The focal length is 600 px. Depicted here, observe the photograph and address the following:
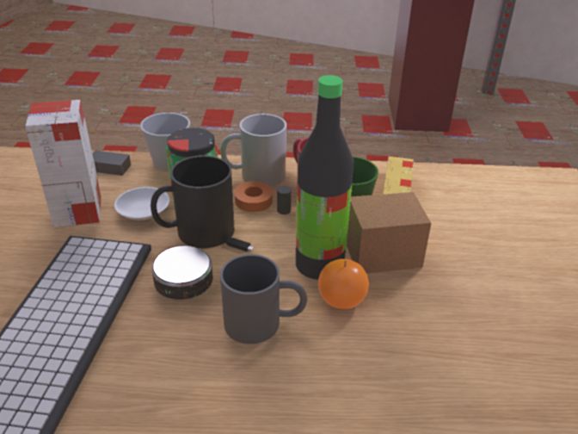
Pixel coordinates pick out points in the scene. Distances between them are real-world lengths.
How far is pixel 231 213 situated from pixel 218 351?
9.66 inches

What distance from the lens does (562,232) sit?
99.2 centimetres

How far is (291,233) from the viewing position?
0.981 metres

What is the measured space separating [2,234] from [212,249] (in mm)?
336

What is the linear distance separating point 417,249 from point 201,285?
12.68 inches

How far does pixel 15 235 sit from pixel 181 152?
0.291 m

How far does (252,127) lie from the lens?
3.598ft

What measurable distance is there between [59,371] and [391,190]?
1.905 ft

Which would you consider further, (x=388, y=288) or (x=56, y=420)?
(x=388, y=288)

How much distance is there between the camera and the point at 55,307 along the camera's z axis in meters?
0.819

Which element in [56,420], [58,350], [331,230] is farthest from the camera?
[331,230]

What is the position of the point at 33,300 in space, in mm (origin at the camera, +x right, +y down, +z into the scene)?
(-347, 114, 829)

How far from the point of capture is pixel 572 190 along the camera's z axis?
109.5cm

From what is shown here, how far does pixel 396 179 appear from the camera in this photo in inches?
41.18

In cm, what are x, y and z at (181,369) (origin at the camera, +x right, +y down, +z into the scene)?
(-13.4, 19.2, 75.9)

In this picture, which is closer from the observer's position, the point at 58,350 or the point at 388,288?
the point at 58,350

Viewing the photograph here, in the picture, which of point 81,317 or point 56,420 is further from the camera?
point 81,317

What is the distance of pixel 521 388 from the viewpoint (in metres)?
0.737

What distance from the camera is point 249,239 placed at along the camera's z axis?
0.967 metres

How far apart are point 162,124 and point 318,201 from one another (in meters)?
0.462

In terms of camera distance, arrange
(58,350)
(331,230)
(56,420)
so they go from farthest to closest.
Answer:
(331,230) → (58,350) → (56,420)

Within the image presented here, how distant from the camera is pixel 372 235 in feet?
2.823

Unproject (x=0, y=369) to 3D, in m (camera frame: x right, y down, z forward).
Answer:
(-0.346, 0.183, 0.736)
